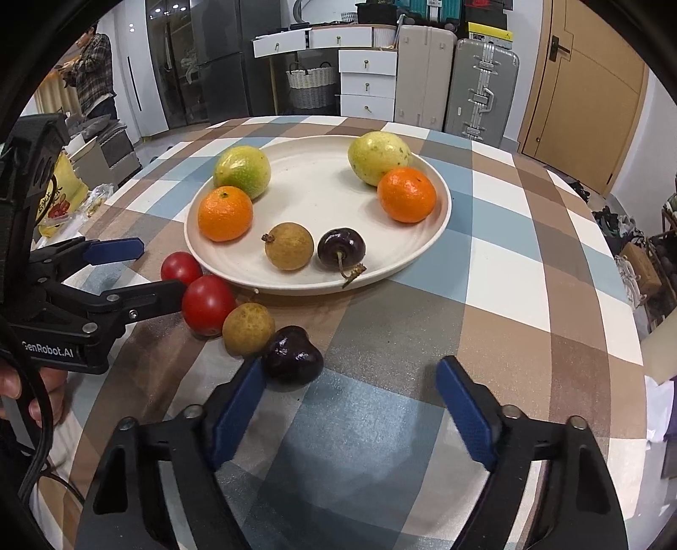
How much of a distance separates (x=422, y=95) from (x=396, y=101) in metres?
0.202

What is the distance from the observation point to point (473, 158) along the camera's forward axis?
0.297 meters

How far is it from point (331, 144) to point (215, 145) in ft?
0.797

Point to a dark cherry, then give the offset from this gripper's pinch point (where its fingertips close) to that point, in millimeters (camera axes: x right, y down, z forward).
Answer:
(293, 356), offset (-28, -7, -13)

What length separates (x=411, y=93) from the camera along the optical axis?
1.432 meters

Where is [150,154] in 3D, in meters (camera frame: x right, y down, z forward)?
(-2.318, -1.600, 2.004)

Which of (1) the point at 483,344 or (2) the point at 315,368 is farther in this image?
(1) the point at 483,344

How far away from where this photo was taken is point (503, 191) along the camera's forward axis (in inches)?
9.78

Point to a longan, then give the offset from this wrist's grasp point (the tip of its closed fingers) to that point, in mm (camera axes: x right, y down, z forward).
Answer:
(248,329), offset (-53, -18, -6)

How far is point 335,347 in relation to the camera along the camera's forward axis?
0.469 ft

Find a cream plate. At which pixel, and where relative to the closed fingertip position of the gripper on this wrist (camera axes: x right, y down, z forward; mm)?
(321, 177), offset (-31, -152, 112)

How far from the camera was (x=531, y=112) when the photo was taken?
1.480 meters

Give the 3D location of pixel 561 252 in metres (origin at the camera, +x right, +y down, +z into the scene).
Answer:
(0.209, -0.040, 0.193)

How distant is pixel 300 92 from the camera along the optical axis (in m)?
1.673

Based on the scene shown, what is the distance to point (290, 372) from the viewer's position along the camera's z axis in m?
0.116

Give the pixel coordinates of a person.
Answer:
(95,72)

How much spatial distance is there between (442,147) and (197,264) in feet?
1.120

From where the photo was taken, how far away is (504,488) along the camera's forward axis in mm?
41

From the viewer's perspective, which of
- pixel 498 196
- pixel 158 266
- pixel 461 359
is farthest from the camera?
pixel 498 196

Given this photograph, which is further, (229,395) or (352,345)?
(352,345)

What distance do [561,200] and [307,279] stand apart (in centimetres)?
35.5
